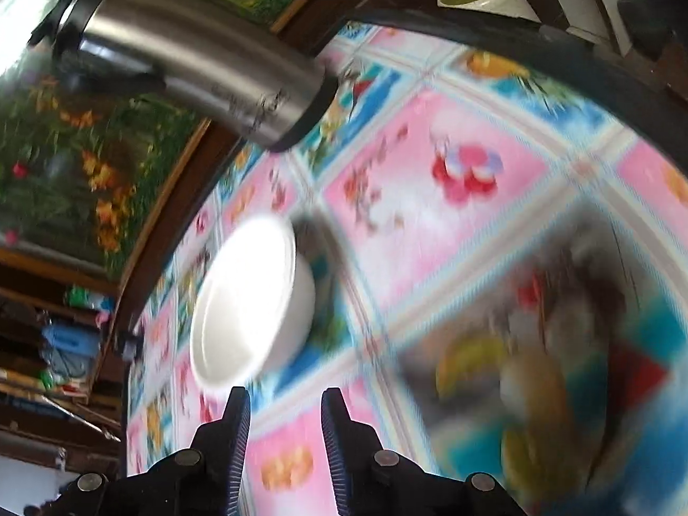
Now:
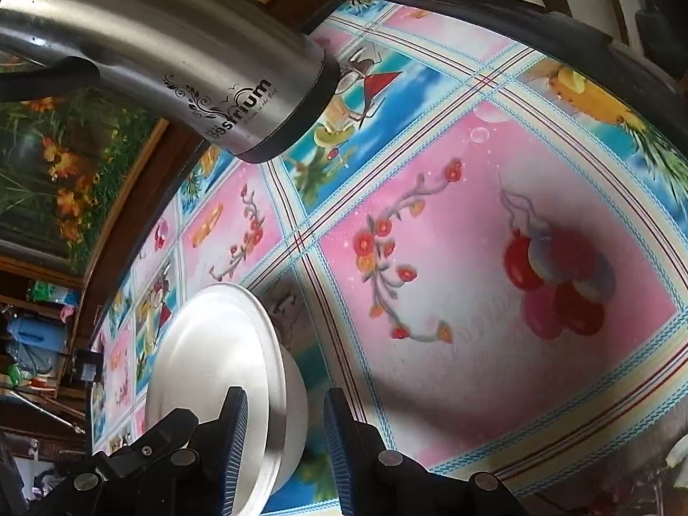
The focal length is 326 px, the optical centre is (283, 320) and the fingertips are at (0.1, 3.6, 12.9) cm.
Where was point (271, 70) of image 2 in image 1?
[285, 83]
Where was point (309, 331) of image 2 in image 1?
[316, 247]
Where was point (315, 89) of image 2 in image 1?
[319, 96]
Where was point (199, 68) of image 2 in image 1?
[235, 81]
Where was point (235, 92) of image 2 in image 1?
[262, 99]
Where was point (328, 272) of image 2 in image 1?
[328, 209]
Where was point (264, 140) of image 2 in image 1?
[284, 135]
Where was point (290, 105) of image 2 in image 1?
[301, 108]
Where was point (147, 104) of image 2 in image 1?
[197, 109]
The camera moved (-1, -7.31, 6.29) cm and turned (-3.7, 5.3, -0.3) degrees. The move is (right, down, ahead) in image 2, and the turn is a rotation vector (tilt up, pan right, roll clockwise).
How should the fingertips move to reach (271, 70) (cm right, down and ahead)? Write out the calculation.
Same point in image 1: (285, 83)
Lens distortion: too large to triangulate
Depth ~ 17.1 cm
Right of the camera ~ -0.8 cm
Down from the camera ~ -16.8 cm
Offset = (right, down, depth) - fingertips = (-0.8, -16.8, 17.1) - (0.1, 3.6, 12.9) = (-0.9, -20.4, 4.2) cm
Between the fingers? no
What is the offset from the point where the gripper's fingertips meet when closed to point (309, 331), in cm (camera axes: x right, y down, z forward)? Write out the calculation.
Same point in image 1: (316, 247)
Lens distortion: small
With the camera's turn undone = (316, 247) rotated by (3.7, -5.3, 0.3) degrees = (286, 225)
Disparity in y = 225 - 331 = -106 px
Pixels from centre = 225 - 320 = -95 px
Depth = (focal length * move down - pixels from centre * move ahead) / disparity = (326 * (-7.31) - (-95) * 6.29) / (-106) = (-2383.06 - (-597.55)) / (-106) = -1785.51 / (-106) = 16.8 cm
Right of the camera = (x - centre x) * depth / focal length = (309 - 283) * 16.8 / 326 = 1.3 cm
Down from the camera = (y - centre y) * depth / focal length = (331 - 320) * 16.8 / 326 = 0.6 cm
Offset = (right, down, depth) - fingertips = (1.3, 0.6, 16.8) - (0.1, 3.6, 12.9) = (1.2, -3.0, 3.9) cm
Between the fingers? no
